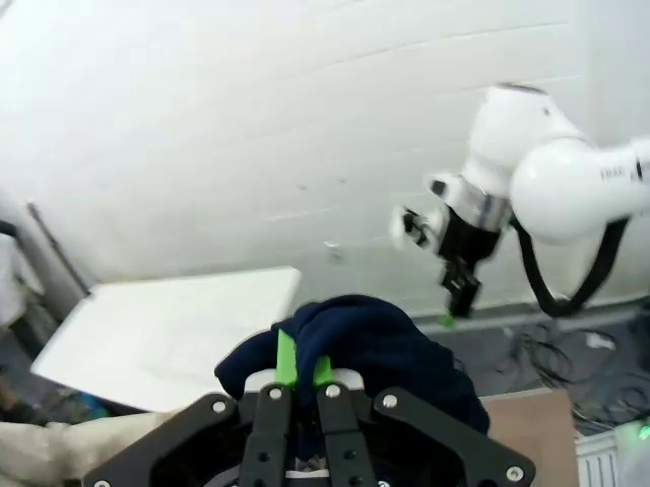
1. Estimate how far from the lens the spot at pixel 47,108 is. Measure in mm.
1476 millimetres
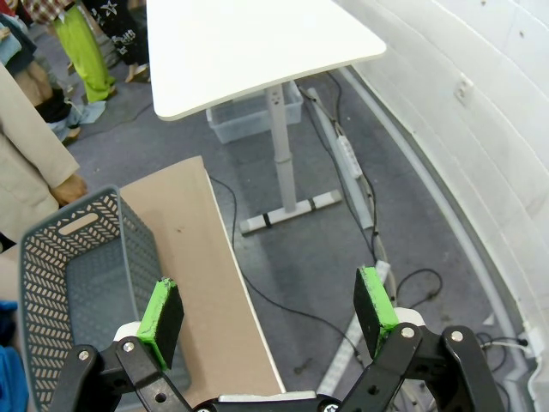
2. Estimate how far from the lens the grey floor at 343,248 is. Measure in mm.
1374 millimetres
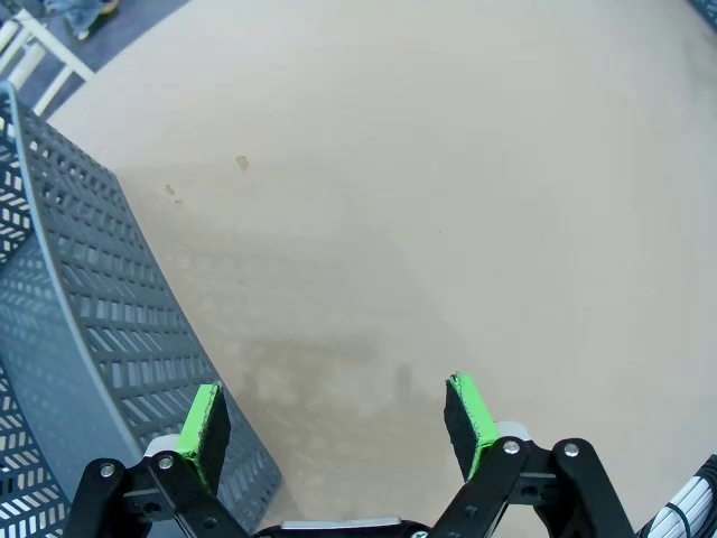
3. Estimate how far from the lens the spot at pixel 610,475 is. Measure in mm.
223 millimetres
